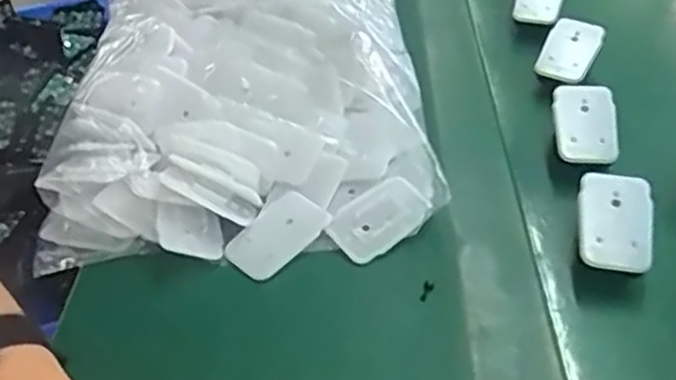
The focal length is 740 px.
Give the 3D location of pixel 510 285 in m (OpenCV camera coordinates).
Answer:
(0.109, 0.061, 0.469)

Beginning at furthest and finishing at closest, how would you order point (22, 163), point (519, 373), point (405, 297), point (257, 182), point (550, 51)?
point (22, 163) > point (550, 51) > point (257, 182) > point (405, 297) > point (519, 373)

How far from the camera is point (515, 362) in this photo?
16.69 inches

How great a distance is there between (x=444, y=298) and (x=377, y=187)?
3.85 inches

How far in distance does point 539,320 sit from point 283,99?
0.241m

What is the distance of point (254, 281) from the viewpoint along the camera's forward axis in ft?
1.564

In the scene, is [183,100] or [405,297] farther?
[183,100]

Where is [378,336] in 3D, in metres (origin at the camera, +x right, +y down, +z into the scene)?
(0.025, 0.091, 0.460)

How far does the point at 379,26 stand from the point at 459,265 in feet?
0.754

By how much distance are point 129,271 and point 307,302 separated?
11.8 cm

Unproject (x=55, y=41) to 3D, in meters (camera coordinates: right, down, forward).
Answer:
(-0.341, -0.180, 0.885)

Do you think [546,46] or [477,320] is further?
[546,46]

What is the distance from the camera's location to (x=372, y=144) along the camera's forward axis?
529 mm

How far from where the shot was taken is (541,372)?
41.9 centimetres

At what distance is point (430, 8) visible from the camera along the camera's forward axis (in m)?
0.786

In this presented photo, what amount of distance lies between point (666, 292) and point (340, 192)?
228 millimetres

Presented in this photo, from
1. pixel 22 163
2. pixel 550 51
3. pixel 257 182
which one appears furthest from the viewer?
pixel 22 163

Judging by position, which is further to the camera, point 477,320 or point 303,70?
point 303,70

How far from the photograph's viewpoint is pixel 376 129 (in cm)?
54.3

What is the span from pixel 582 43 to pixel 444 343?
309 millimetres

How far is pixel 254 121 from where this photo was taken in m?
0.536

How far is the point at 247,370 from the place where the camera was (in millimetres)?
470

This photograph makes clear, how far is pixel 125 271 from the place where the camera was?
480 millimetres
